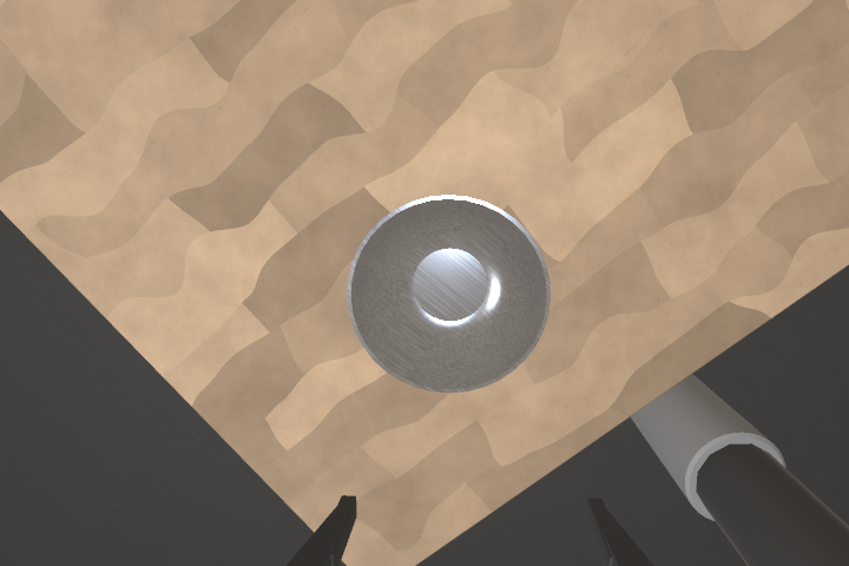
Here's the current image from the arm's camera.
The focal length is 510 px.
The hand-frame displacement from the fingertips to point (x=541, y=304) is 53 mm right, 16 mm up and 236 mm forward.
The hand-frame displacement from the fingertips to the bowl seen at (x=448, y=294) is 20 mm left, 17 mm up and 273 mm forward.
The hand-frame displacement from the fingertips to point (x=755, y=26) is 216 mm right, 226 mm up and 274 mm forward.
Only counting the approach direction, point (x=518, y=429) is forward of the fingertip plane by 284 mm.
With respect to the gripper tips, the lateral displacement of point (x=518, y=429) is 41 mm right.
